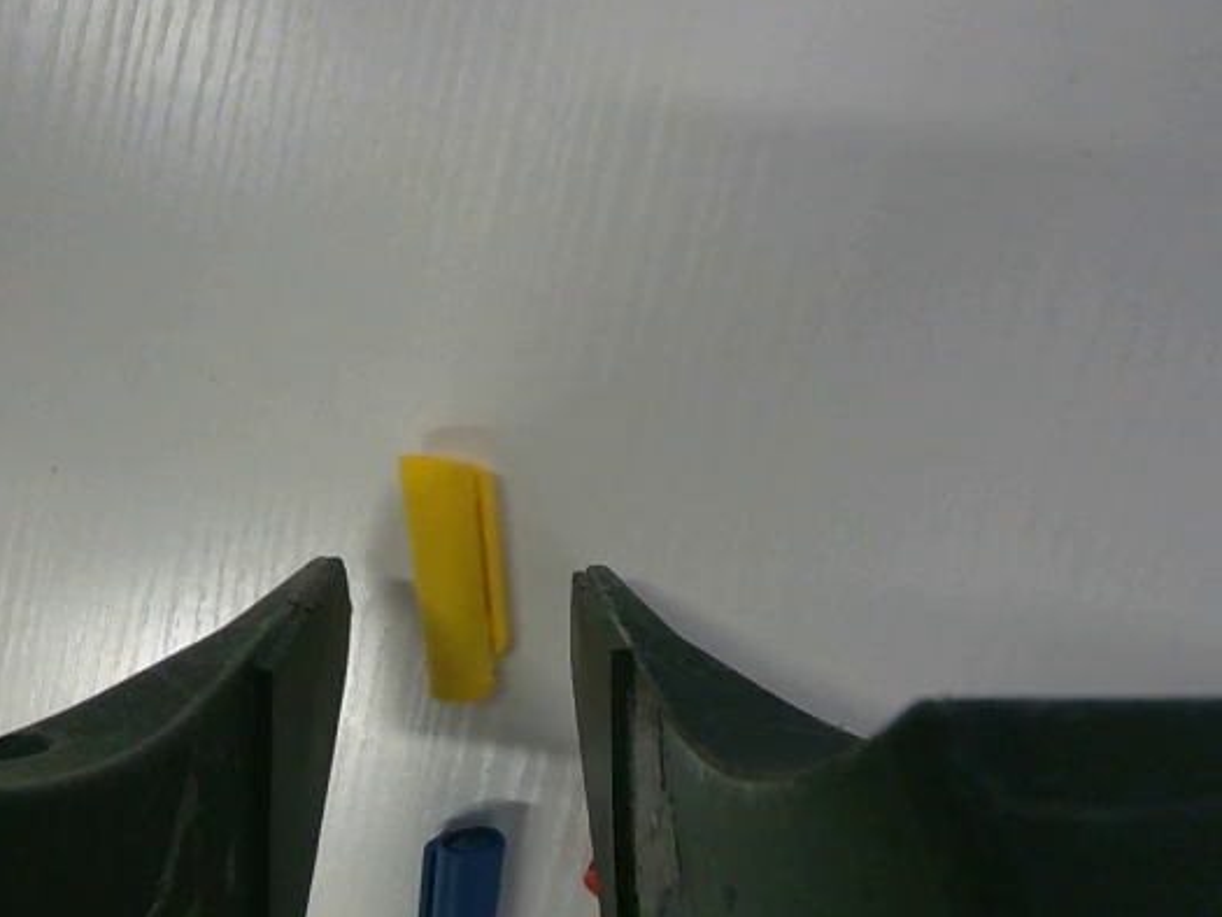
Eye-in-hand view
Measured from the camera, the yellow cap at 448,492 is 150 millimeters away.
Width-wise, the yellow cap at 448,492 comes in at 14 millimeters.
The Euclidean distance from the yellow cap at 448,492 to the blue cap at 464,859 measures 63 millimeters.
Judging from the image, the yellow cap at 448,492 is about 41 millimeters long.
